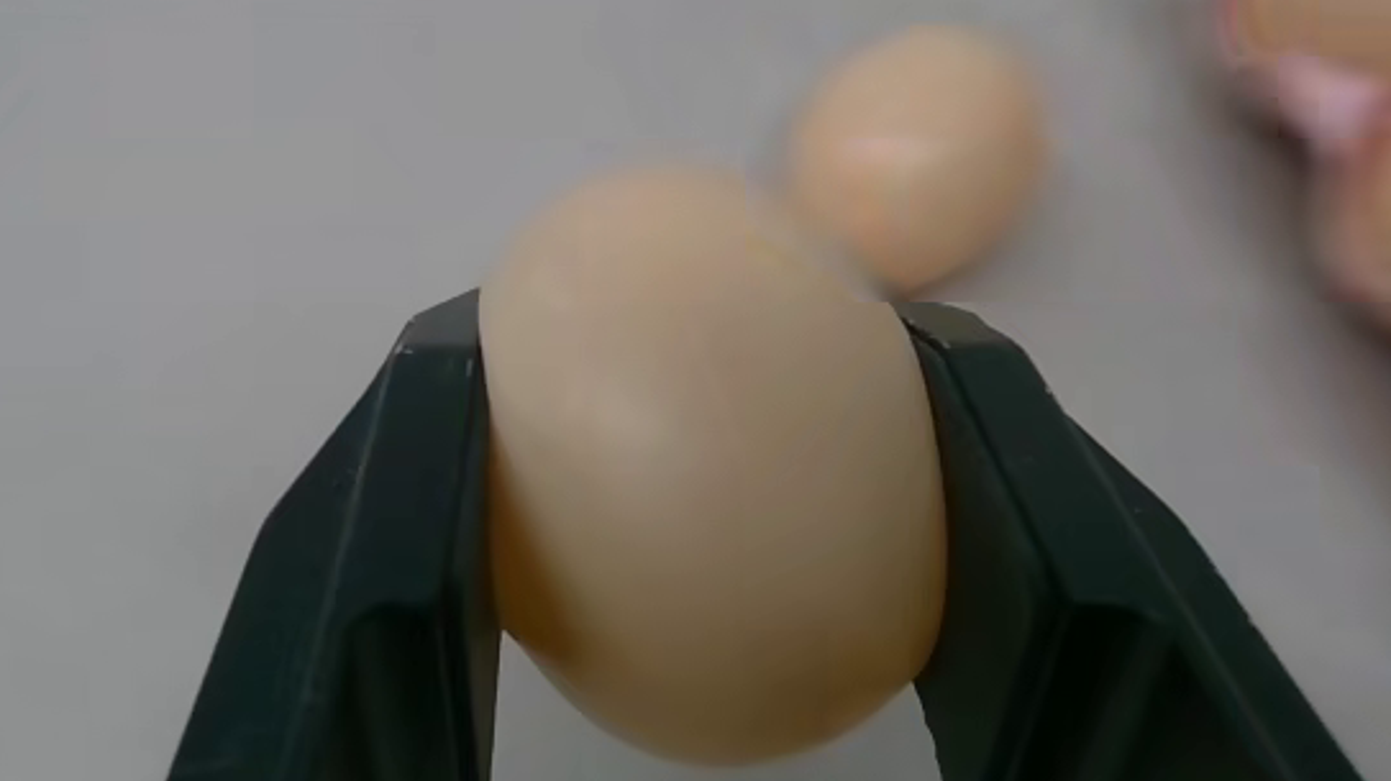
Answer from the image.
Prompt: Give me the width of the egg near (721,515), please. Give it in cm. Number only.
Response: 3.2

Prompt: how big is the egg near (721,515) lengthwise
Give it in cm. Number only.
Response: 4.6

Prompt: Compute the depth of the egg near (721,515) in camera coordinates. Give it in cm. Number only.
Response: 6.8

